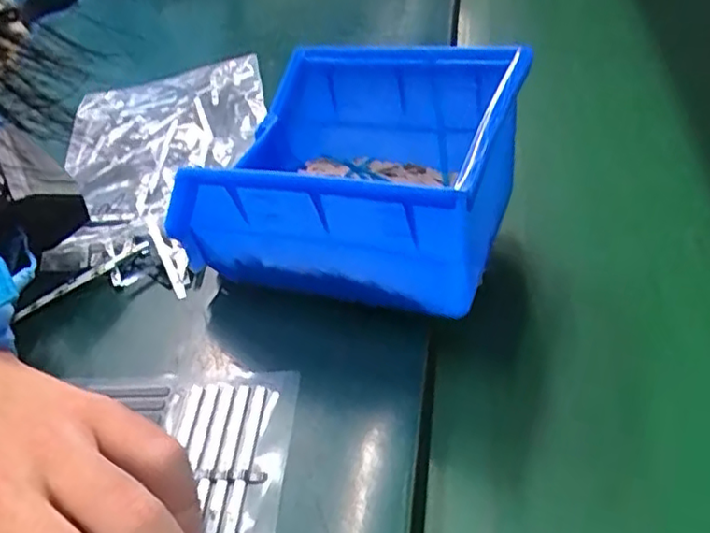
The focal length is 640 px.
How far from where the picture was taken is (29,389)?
0.217 metres

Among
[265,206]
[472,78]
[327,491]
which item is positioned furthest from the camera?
[472,78]

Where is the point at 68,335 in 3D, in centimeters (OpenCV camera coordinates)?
(-13.3, 3.2, 29.8)

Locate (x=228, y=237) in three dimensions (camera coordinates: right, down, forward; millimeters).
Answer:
(-56, -13, 282)

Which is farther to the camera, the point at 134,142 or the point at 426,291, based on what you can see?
the point at 134,142

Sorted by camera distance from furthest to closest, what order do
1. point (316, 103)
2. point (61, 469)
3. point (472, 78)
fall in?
point (316, 103), point (472, 78), point (61, 469)

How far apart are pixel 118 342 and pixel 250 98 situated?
199 mm

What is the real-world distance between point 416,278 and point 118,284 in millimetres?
154

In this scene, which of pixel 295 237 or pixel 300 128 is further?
pixel 300 128

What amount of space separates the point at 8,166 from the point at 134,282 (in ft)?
0.527

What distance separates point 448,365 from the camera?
10.58 inches

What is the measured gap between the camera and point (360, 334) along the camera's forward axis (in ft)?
0.914

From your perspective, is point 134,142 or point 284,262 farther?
point 134,142

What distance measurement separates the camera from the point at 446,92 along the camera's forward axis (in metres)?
0.297

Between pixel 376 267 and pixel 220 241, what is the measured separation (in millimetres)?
74

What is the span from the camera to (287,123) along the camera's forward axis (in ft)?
1.123

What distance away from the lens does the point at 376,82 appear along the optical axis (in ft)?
1.013

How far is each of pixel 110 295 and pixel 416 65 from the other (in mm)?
183

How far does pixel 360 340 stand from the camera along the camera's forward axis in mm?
276

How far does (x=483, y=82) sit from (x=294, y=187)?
10.5cm

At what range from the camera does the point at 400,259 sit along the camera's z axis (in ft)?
0.826

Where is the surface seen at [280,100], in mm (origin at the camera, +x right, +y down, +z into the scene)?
(-39, -88, 340)

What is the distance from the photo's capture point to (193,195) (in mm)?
263
